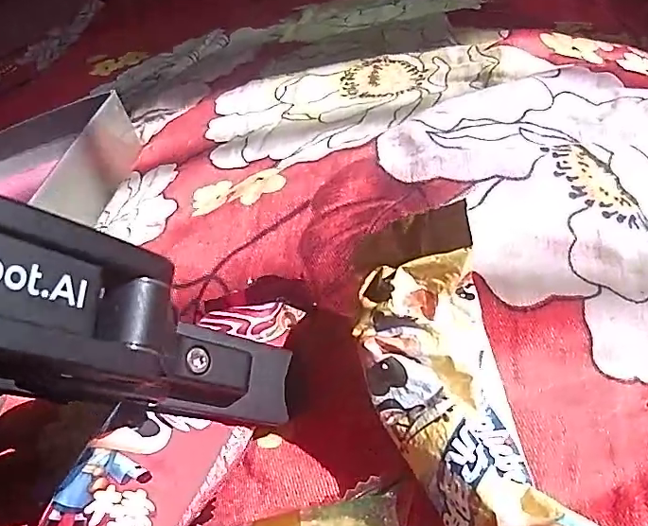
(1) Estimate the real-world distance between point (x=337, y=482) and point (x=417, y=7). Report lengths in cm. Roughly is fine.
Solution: roughly 33 centimetres
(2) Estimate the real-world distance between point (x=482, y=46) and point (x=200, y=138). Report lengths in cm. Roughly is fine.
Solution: roughly 14 centimetres
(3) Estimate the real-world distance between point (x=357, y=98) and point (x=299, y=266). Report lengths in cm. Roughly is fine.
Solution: roughly 12 centimetres
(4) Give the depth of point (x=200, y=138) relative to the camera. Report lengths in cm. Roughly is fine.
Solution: roughly 28 centimetres
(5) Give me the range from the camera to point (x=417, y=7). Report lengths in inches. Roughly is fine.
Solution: roughly 14 inches
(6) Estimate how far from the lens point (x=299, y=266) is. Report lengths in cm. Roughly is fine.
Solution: roughly 17 centimetres
